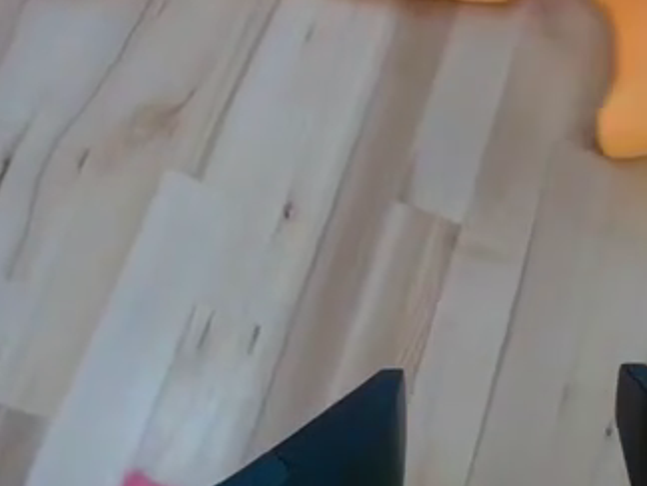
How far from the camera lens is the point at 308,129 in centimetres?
41.3

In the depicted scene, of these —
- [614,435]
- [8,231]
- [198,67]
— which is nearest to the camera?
[614,435]

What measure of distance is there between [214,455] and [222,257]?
0.11 metres

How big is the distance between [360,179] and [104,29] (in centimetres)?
17.9

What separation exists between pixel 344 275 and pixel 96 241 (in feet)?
0.45

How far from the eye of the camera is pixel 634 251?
39.0cm

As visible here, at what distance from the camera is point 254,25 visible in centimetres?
43.4

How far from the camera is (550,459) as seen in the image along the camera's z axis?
35.2 cm

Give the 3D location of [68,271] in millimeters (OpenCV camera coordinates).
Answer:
(-136, 16, 384)

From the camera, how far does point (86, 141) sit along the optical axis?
0.41 metres

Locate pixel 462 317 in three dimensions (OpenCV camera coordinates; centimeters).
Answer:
(8.3, 4.4, 37.7)

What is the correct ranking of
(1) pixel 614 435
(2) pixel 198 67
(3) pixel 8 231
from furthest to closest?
(2) pixel 198 67 > (3) pixel 8 231 > (1) pixel 614 435

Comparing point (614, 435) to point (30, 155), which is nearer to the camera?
point (614, 435)

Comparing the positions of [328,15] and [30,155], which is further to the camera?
[328,15]

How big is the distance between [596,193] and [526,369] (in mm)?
128

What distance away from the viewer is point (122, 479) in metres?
0.35

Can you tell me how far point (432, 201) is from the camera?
40.0 cm

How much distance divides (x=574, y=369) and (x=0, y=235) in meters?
0.33

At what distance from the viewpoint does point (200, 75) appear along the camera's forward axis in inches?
16.62

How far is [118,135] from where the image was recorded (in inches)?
16.11

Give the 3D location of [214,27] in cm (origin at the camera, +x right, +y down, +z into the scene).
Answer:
(-6.5, -13.4, 43.3)

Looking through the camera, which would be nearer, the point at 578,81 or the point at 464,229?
the point at 464,229

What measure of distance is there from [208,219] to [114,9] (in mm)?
148
